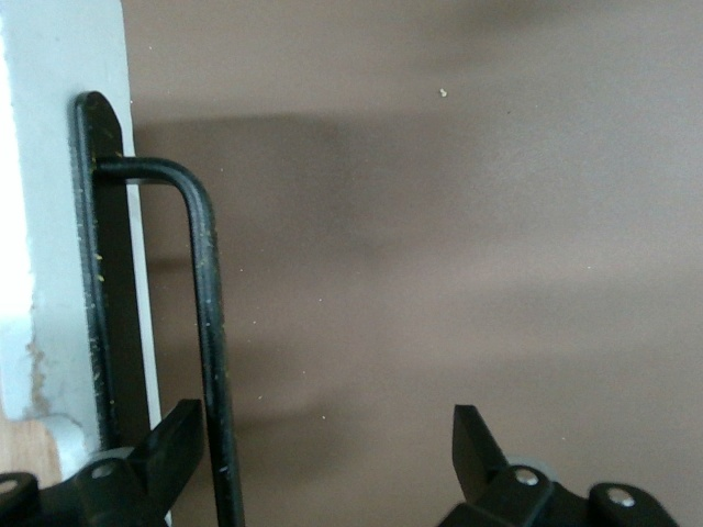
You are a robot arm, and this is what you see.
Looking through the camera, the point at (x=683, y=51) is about 311 millimeters away.
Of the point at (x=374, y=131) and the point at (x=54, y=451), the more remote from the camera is the point at (x=374, y=131).
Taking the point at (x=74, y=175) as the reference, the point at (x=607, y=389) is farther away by 179 millimeters.
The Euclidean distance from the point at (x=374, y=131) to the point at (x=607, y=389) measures 252 millimeters.
